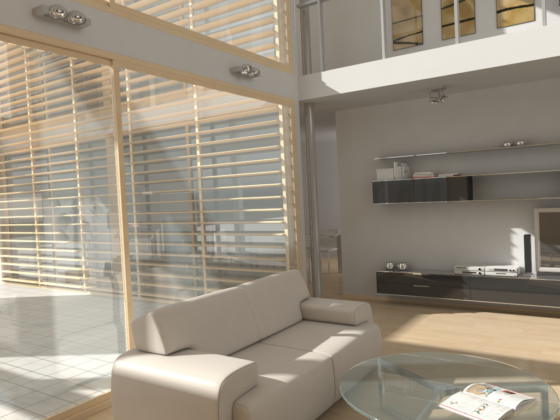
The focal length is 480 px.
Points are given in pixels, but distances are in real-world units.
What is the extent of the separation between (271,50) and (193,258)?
266 centimetres

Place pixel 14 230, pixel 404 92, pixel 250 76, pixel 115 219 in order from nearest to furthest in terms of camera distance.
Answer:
pixel 14 230
pixel 115 219
pixel 250 76
pixel 404 92

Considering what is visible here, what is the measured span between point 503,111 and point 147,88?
4.16 metres

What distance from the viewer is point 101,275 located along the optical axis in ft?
12.0

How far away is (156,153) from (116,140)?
40 cm

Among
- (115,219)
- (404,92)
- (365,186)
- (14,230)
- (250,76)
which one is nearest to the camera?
(14,230)

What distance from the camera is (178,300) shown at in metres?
4.28

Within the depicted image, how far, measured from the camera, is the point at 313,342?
3630mm

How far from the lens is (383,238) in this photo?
22.0 feet

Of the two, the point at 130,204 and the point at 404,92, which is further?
the point at 404,92

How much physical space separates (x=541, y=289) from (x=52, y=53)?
5.31 metres

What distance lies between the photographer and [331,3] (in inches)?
274

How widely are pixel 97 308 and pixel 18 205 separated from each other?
96 cm

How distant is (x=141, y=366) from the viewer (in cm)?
293

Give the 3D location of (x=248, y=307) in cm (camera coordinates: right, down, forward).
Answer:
(-24, 74, 369)

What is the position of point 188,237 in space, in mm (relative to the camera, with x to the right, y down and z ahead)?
(-828, 246, 4412)

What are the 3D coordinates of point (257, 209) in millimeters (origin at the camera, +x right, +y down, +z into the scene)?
(-248, -3, 5295)

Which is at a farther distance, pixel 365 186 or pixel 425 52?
pixel 365 186

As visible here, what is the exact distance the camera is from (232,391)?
2.65 meters

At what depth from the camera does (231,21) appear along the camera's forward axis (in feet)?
16.4

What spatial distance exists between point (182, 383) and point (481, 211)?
15.0 ft

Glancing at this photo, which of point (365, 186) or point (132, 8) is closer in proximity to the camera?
point (132, 8)

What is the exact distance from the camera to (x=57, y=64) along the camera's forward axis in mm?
3403
